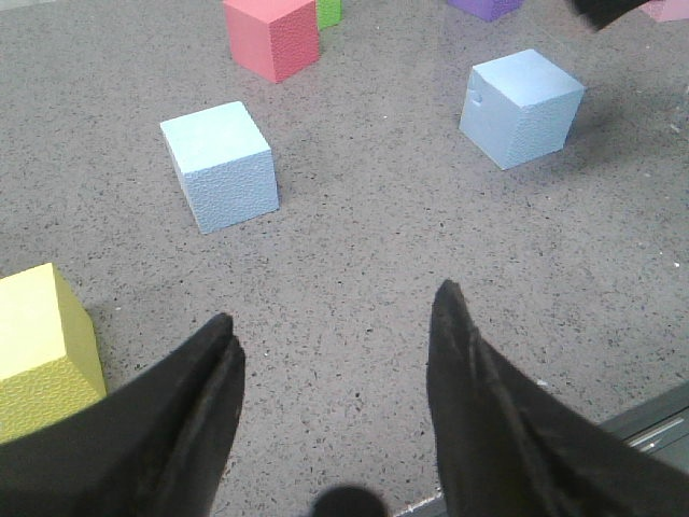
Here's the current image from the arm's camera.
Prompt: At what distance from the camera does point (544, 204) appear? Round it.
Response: Approximately 39 cm.

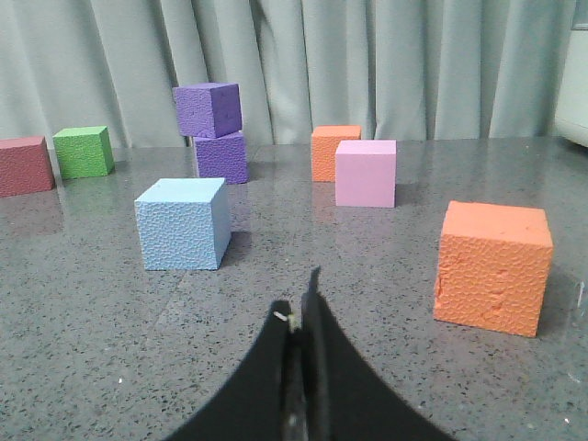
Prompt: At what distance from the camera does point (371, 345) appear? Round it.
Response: Approximately 27 cm.

